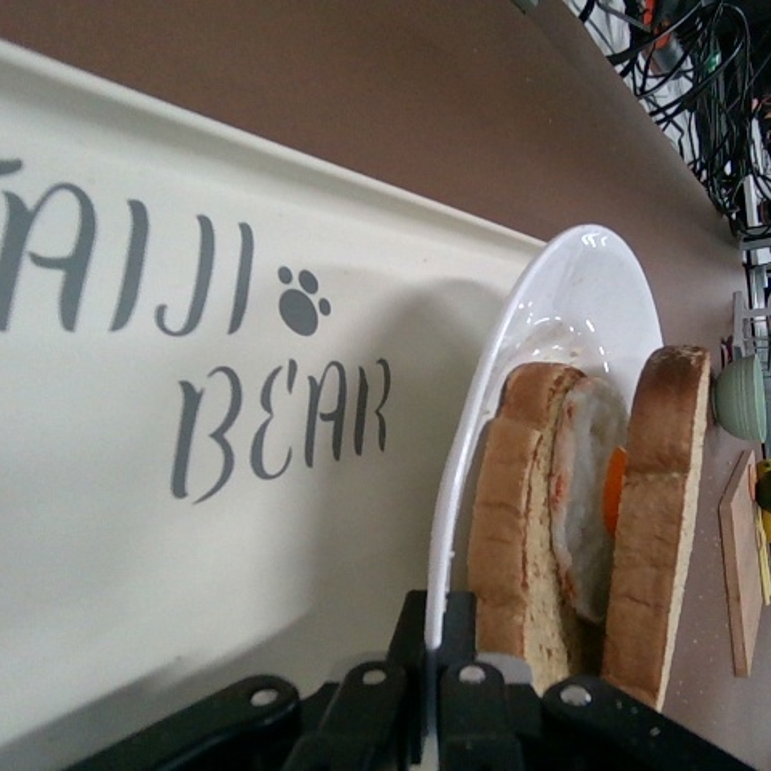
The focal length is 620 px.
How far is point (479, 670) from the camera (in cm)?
11.9
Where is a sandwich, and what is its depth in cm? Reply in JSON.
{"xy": [585, 509], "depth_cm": 20.4}
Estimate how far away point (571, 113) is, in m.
0.414
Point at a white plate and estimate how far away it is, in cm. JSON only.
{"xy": [580, 304], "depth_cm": 23.3}
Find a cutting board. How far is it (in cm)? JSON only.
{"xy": [746, 550], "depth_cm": 88.4}
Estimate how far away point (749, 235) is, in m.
1.318
